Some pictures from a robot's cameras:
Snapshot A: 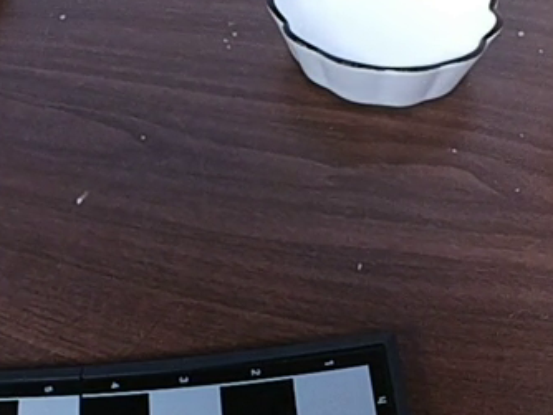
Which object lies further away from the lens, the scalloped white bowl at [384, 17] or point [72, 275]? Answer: The scalloped white bowl at [384, 17]
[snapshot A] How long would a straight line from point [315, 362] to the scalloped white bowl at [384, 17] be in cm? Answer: 23.5 cm
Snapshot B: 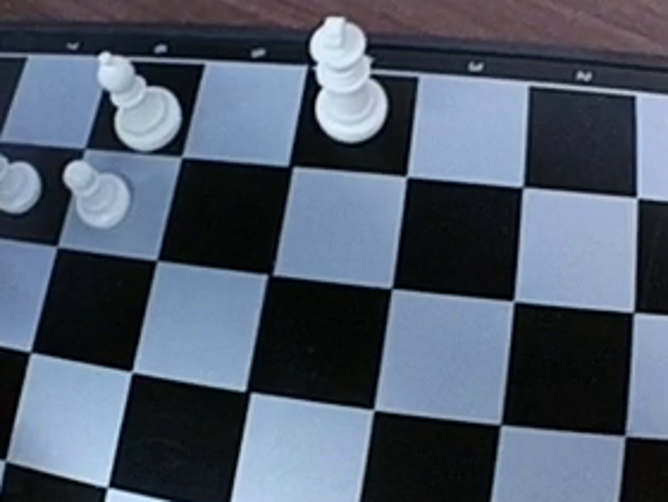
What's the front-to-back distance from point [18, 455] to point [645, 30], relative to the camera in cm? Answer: 3.6 cm
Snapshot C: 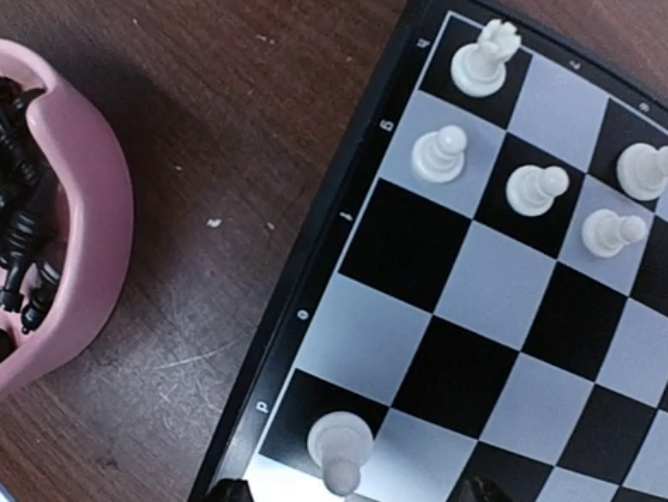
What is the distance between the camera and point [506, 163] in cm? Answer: 14.3 cm
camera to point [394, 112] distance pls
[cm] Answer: 14.4 cm
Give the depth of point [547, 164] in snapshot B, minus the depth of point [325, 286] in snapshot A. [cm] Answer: -5.8 cm
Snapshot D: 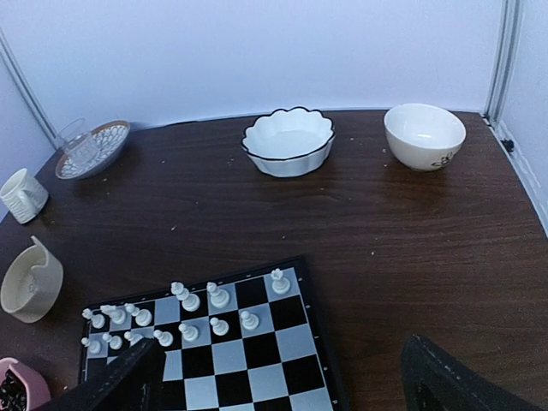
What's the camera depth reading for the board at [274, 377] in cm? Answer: 22.2 cm
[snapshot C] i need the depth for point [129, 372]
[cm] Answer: 15.9 cm
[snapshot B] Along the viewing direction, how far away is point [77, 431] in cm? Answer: 20.6 cm
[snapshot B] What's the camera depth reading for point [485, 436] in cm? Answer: 19.3 cm
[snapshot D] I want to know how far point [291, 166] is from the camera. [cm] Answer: 39.1 cm
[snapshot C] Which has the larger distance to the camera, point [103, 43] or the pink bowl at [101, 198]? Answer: Point [103, 43]
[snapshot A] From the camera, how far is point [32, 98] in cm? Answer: 35.5 cm
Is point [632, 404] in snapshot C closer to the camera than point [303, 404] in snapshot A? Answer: Yes
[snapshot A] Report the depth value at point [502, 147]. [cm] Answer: 30.8 cm
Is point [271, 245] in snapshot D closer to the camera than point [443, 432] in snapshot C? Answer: No
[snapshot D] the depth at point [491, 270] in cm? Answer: 26.0 cm
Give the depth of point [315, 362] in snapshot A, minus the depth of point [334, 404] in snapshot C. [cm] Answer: 9.4 cm
